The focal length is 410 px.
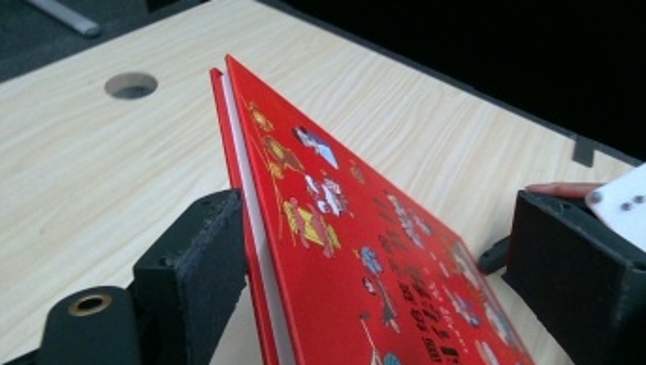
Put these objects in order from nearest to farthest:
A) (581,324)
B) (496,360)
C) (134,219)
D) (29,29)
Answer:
(581,324) < (496,360) < (134,219) < (29,29)

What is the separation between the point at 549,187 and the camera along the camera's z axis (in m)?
0.30

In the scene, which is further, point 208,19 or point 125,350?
point 208,19

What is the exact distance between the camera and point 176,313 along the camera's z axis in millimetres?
68

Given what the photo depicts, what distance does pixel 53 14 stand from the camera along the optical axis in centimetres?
157.2

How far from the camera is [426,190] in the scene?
14.64 inches

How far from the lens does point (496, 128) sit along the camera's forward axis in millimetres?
451

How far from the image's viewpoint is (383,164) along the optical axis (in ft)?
1.28

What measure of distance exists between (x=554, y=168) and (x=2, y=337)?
0.48 m

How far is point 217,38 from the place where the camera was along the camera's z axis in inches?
20.10

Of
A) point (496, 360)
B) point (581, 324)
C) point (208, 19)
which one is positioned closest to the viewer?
point (581, 324)

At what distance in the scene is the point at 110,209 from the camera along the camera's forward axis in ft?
1.04

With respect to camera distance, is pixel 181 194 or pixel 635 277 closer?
pixel 635 277

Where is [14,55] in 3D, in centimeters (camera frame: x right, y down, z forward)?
(-104.6, -43.1, 143.5)

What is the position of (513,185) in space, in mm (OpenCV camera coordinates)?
(186, 3, 391)

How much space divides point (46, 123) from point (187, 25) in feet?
0.72

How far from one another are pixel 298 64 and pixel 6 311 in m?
0.36

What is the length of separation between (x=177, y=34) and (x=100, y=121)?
6.81 inches

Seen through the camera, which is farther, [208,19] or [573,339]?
[208,19]

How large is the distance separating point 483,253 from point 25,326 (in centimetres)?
32.2

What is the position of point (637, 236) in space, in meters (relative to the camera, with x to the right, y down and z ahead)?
(0.158, 0.027, 0.196)

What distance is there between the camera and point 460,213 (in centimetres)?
35.7

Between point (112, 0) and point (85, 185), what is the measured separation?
177.0 cm
